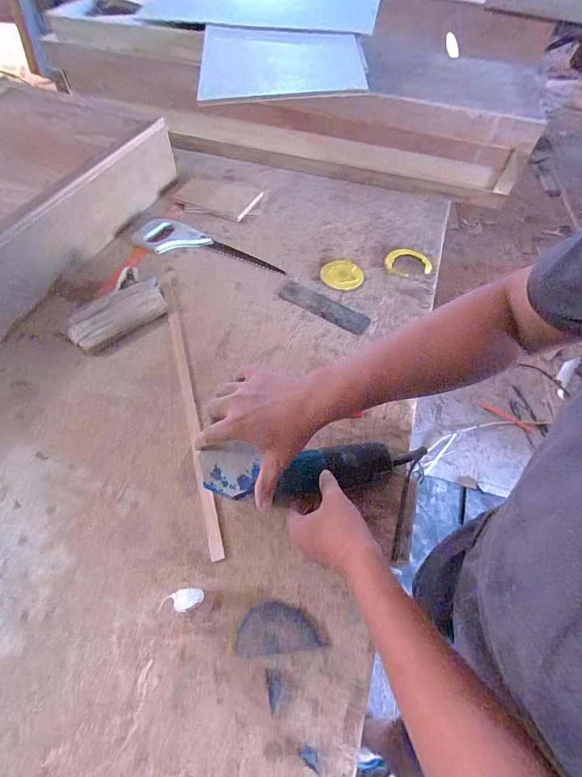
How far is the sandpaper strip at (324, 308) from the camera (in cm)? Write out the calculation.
Endpoints: (281, 287), (367, 328)
Real span ≈ 20.3 cm
Span in the image = √((367 - 281)² + (328 - 287)²) = 95 px
Focal length ≈ 360 px
Depth = focal length · real span / span in the image = 360 · 20.3 / 95 = 76.9 cm
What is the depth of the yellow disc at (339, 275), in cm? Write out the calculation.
Endpoints: (319, 275), (364, 275)
Real span ≈ 10.1 cm
Span in the image = 364 - 319 = 45 px
Depth = focal length · real span / span in the image = 360 · 10.1 / 45 = 80.8 cm
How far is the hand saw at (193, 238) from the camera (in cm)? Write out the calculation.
Endpoints: (135, 246), (284, 270)
Real span ≈ 34.8 cm
Span in the image = √((284 - 135)² + (270 - 246)²) = 151 px
Depth = focal length · real span / span in the image = 360 · 34.8 / 151 = 83.0 cm
